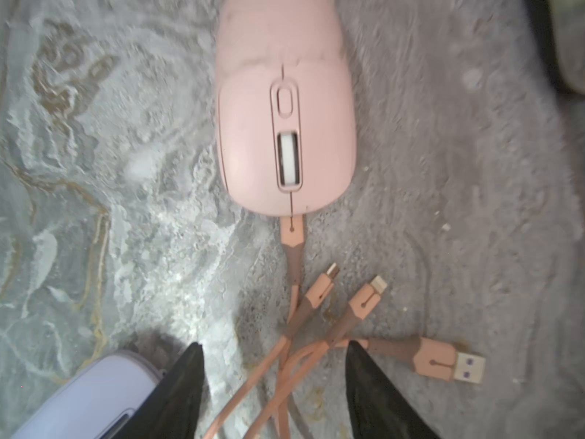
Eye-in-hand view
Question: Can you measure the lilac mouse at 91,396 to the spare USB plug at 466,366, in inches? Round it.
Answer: approx 6 in

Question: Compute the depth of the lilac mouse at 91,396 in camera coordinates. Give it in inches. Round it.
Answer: I'd say 4 in.

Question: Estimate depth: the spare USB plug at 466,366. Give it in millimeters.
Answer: 106 mm or so.

